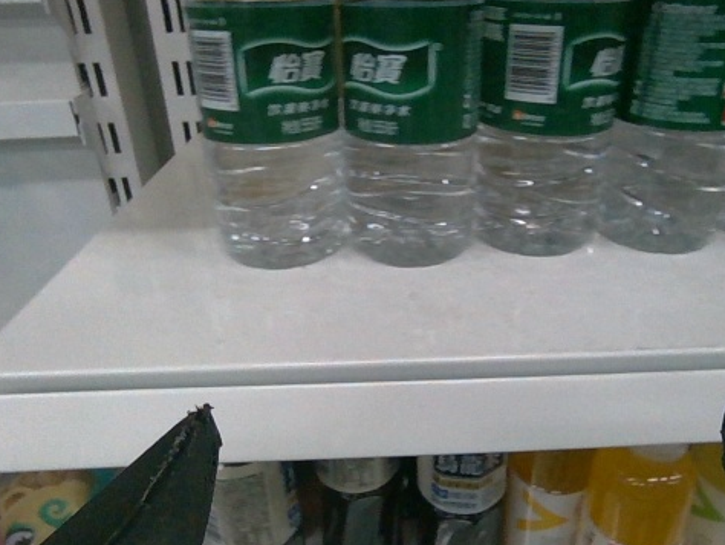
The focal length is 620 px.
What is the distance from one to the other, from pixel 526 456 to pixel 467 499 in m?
0.053

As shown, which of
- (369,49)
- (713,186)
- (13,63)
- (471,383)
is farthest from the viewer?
(13,63)

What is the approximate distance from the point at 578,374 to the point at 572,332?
1.9 cm

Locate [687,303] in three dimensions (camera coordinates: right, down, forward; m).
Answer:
(0.140, 0.014, 0.256)

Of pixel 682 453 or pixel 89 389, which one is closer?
pixel 89 389

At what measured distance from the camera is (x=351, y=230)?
1.030 ft

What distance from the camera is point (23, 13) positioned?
0.499 m

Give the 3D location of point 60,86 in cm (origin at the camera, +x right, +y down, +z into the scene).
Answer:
(-24.2, -15.0, 52.3)

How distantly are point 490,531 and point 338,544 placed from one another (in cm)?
11.4

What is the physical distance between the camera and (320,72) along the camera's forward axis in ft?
0.886

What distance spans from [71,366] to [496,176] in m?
0.199

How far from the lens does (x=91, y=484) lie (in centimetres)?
46.4

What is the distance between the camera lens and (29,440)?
9.27 inches

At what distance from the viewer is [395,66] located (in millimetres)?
251

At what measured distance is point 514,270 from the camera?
0.955 feet

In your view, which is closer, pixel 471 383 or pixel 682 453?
pixel 471 383

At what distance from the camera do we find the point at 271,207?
11.33 inches

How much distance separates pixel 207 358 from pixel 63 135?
356 mm

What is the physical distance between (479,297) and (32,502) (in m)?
0.361

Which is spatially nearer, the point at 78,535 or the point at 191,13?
the point at 78,535

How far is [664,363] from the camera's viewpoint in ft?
0.743

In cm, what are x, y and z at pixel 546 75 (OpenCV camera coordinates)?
(7.8, -8.3, 26.0)

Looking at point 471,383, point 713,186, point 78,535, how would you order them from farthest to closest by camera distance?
point 713,186 > point 471,383 > point 78,535
